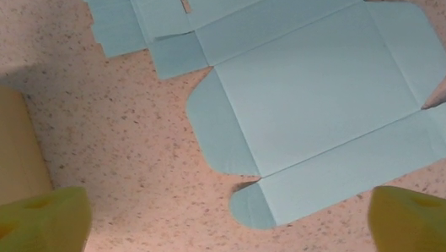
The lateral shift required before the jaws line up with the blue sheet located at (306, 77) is 68 mm right.
